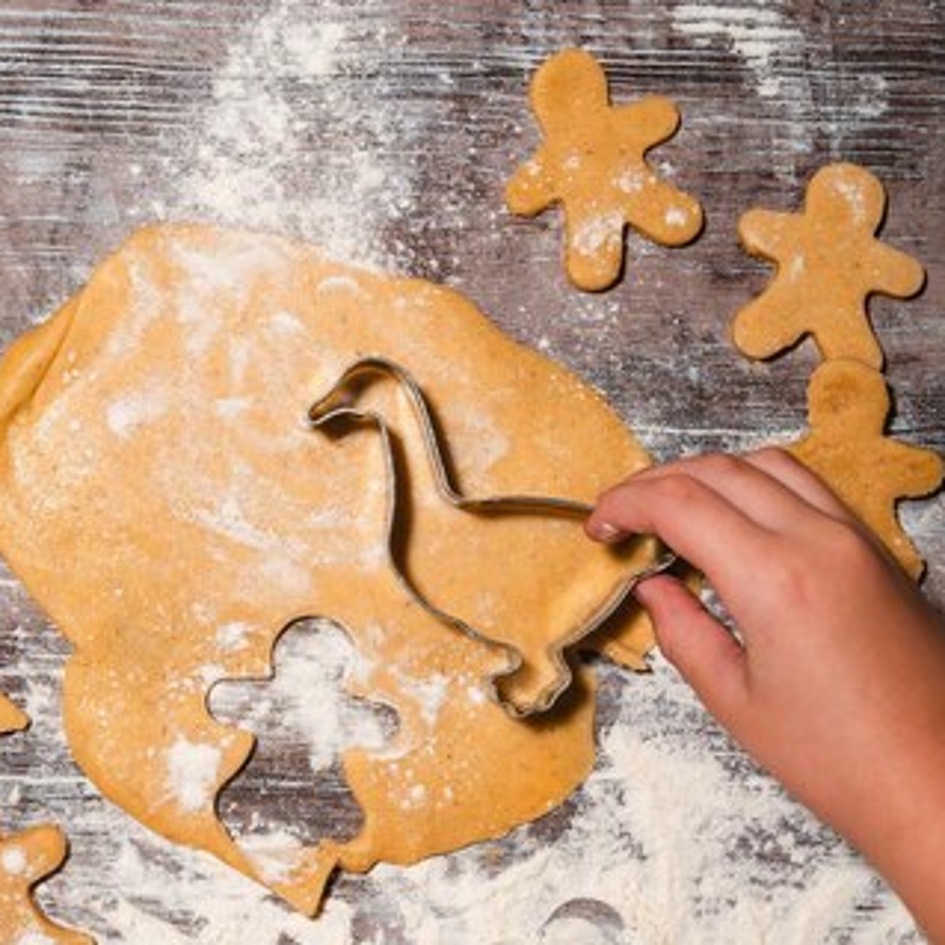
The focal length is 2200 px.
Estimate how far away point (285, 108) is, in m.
0.774
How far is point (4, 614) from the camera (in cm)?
76.3
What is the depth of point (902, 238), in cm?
78.0
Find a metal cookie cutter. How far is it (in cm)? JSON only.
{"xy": [496, 540], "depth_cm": 76.4}
